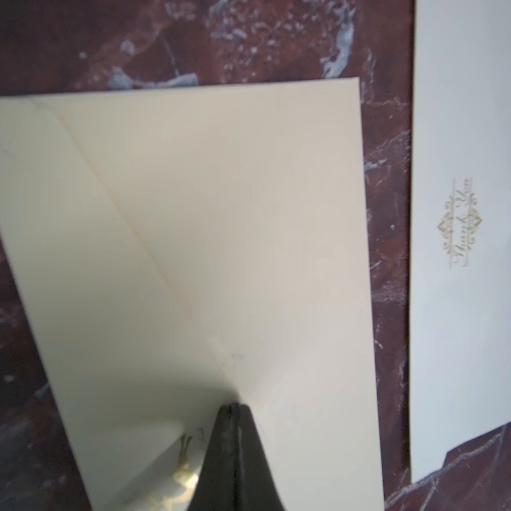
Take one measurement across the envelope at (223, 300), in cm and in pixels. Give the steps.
Real span ≈ 11.3 cm
Edge pixels: (27, 312), (369, 292)
Span in pixels = √((369 - 27)² + (312 - 292)²) = 343 px
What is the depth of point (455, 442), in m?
0.15
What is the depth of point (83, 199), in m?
0.07
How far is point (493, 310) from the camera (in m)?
0.14
